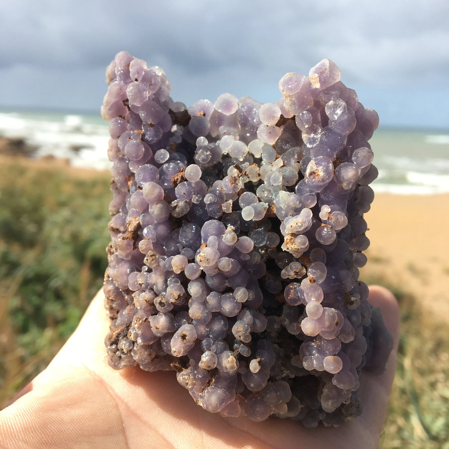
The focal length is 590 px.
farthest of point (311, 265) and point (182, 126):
point (182, 126)
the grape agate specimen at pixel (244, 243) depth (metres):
0.160
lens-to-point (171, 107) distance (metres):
0.182
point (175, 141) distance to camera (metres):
0.180
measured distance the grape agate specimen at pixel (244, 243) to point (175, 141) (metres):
0.042
